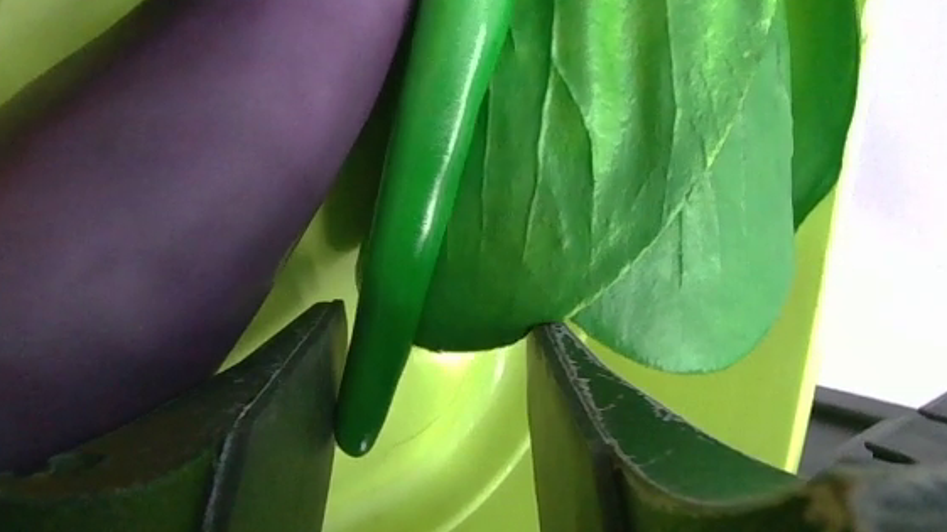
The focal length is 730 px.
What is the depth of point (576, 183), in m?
0.13
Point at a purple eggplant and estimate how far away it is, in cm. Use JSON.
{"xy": [36, 289], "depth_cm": 8.6}
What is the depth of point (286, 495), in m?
0.10
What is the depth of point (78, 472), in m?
0.07
